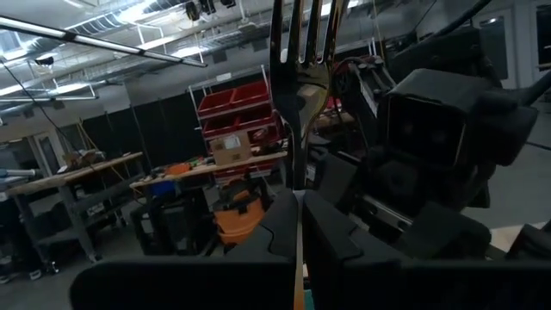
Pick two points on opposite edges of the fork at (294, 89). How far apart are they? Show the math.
Real size ≈ 2.2 cm
Edges: (271, 85), (328, 96)
Size in pixels = sqrt((328 - 271)^2 + (96 - 85)^2) = 58 px
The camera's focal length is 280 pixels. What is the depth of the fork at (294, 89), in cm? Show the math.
Distance = focal length * real size / size in pixels = 280 * 2.2 / 58 = 10.6 cm
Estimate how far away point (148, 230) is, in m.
2.696
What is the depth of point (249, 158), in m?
2.610
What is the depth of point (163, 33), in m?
4.397
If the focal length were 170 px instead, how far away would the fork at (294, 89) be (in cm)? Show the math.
Distance = focal length * real size / size in pixels = 170 * 2.2 / 58 = 6.4 cm
